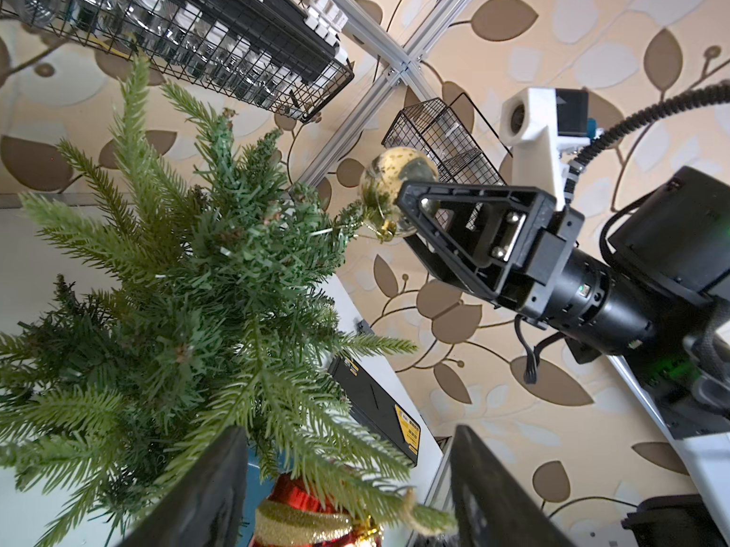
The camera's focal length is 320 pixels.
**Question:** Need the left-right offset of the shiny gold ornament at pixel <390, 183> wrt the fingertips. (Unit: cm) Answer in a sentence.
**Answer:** The left/right displacement of the shiny gold ornament at pixel <390, 183> relative to the tool tip is 2.7 cm right.

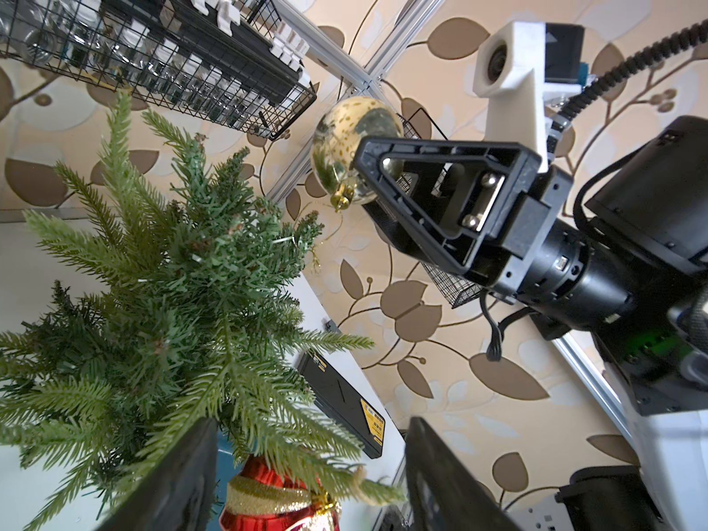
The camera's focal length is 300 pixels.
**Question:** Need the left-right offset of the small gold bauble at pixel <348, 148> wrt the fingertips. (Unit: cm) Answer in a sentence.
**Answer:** The left/right displacement of the small gold bauble at pixel <348, 148> relative to the tool tip is 2.1 cm right.

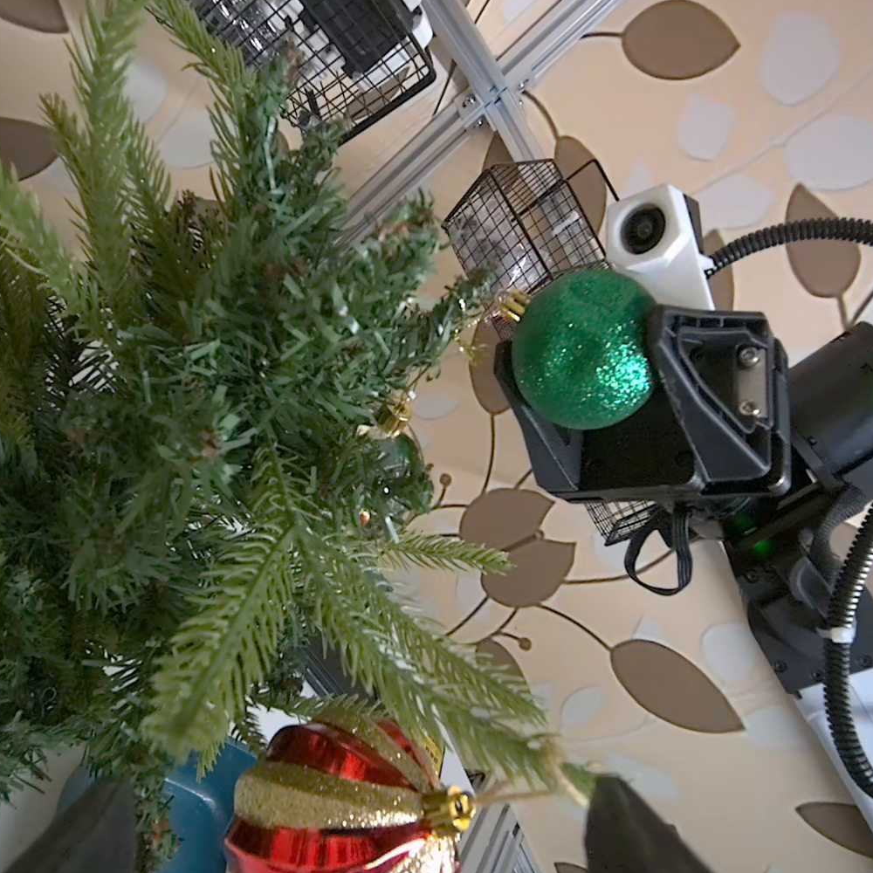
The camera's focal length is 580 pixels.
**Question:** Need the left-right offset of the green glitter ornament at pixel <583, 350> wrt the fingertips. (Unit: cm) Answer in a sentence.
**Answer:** The left/right displacement of the green glitter ornament at pixel <583, 350> relative to the tool tip is 8.7 cm right.

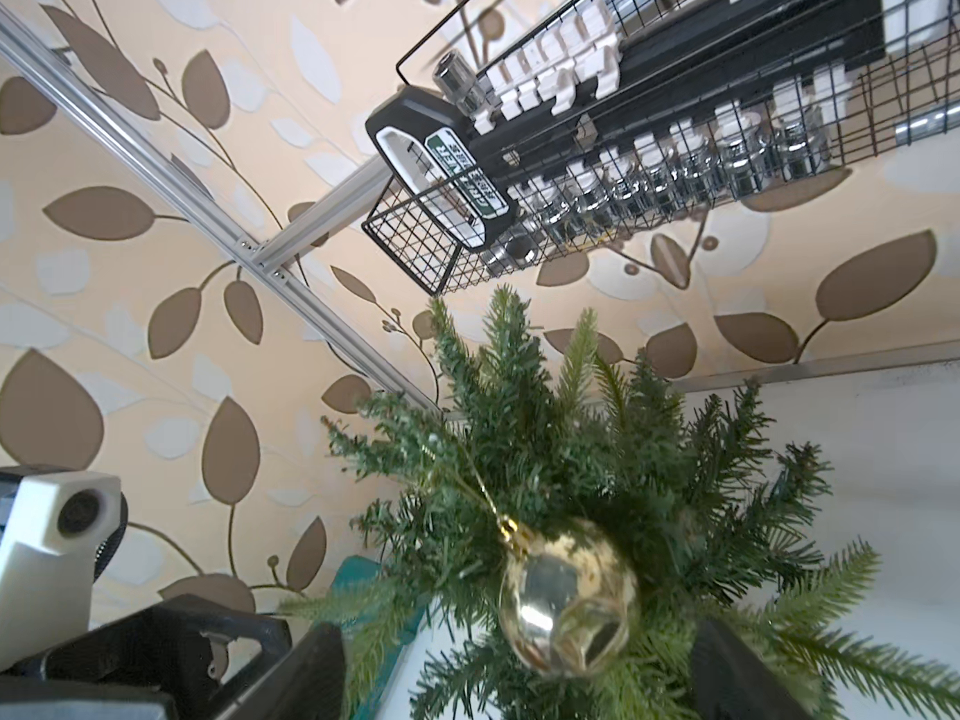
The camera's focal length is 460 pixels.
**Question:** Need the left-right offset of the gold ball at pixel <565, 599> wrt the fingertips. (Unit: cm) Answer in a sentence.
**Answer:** The left/right displacement of the gold ball at pixel <565, 599> relative to the tool tip is 2.0 cm right.

